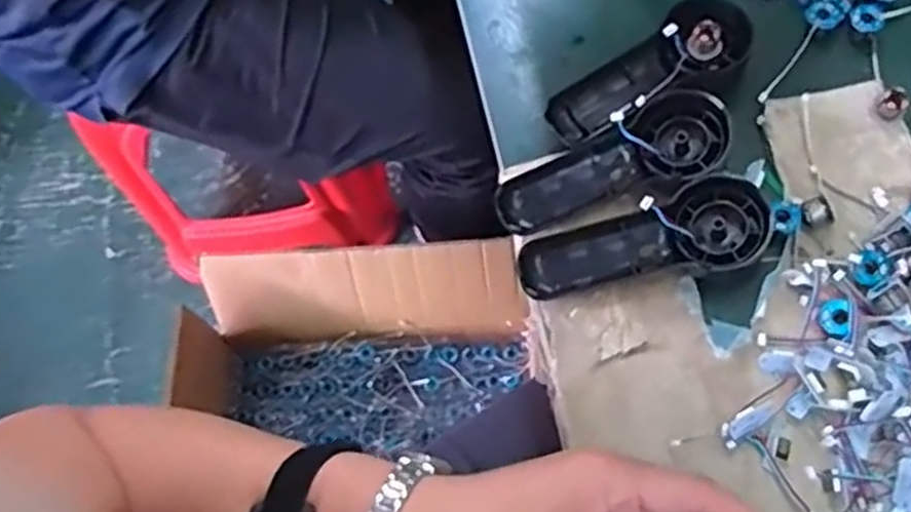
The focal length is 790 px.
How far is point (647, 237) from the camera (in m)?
0.466
